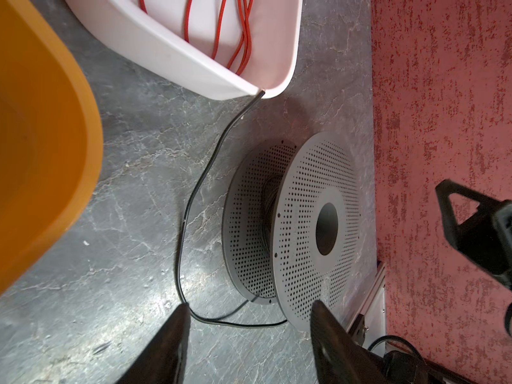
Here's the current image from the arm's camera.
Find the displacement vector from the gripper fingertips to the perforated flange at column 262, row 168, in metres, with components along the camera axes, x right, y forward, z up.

(0.015, 0.163, 0.075)

